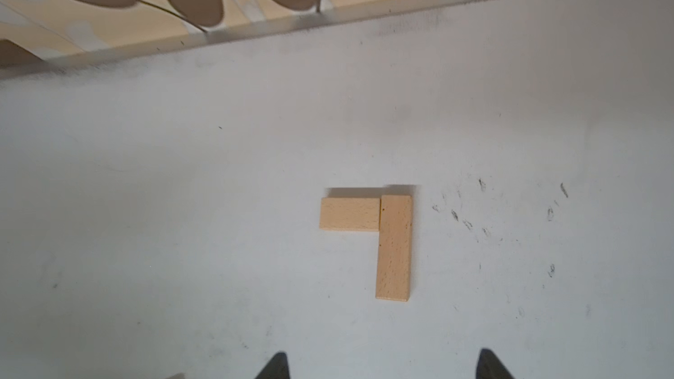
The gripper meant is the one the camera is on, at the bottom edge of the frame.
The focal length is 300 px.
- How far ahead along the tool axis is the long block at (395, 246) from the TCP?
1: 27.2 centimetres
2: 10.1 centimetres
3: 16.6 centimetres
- 3
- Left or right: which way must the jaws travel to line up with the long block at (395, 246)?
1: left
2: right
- 2
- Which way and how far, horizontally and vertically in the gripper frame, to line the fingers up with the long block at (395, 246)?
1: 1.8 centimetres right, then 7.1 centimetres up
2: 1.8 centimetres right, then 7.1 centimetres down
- 2
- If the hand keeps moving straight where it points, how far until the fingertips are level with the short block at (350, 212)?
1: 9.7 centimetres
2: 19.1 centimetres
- 2
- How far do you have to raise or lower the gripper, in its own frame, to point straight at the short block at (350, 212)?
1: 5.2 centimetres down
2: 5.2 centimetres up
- 1
